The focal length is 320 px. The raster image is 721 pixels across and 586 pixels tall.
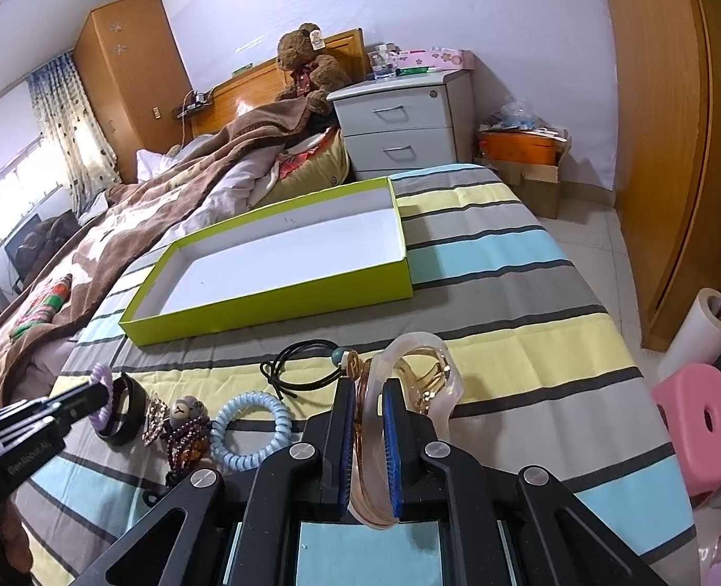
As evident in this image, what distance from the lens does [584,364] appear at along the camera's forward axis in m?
0.145

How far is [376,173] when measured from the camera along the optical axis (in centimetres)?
108.2

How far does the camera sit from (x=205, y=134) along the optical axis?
5.754 ft

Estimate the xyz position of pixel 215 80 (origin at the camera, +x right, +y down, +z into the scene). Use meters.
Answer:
(-0.975, -1.436, 1.638)

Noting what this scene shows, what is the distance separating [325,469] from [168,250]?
0.369 metres

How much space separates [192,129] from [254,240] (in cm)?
219.4

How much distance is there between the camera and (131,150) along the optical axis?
67.55 inches

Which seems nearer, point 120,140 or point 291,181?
point 291,181

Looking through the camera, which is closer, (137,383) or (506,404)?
(506,404)

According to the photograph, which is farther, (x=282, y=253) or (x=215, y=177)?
(x=215, y=177)

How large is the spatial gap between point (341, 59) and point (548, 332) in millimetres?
1444

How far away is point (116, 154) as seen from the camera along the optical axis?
1862 millimetres

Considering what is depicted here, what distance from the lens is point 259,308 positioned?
228mm

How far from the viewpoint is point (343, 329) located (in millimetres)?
217

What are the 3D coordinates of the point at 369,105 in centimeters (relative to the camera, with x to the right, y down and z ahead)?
(2.6, -60.4, 90.2)

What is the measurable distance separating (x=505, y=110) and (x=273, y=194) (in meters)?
0.944

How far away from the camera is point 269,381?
194 mm

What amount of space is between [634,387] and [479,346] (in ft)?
0.329

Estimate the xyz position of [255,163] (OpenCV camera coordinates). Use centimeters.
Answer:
(-31.9, -39.5, 87.8)

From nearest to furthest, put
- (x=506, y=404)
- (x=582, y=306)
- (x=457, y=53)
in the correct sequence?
(x=506, y=404) < (x=582, y=306) < (x=457, y=53)

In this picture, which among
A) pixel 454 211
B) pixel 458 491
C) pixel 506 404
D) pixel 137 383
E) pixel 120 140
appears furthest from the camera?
pixel 120 140

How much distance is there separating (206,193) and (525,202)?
1095 mm

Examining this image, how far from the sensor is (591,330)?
15.9 centimetres
